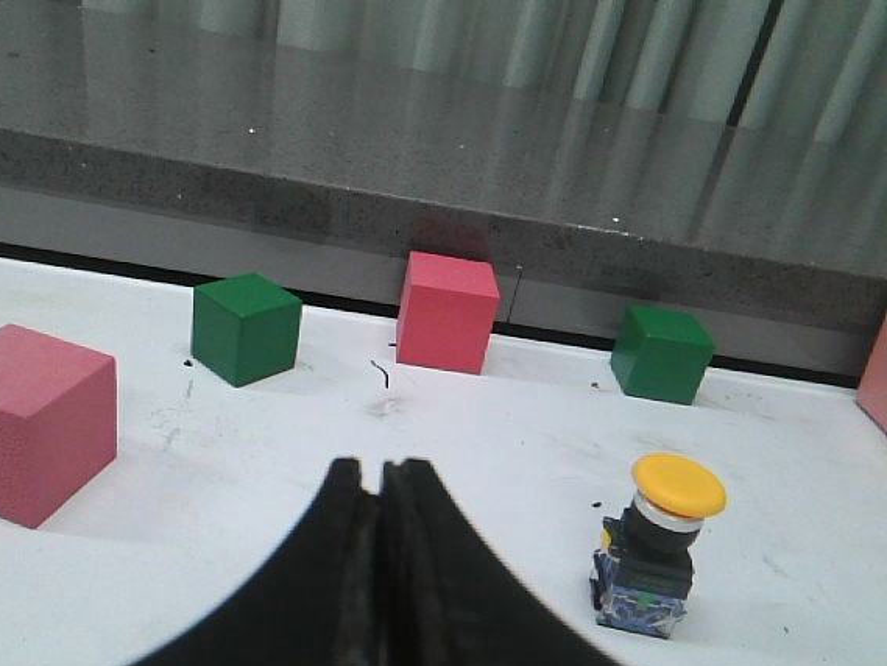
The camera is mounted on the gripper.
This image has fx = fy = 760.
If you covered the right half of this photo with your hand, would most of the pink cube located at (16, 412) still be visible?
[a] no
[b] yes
b
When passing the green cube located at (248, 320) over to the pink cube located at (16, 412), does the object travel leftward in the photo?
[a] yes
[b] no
a
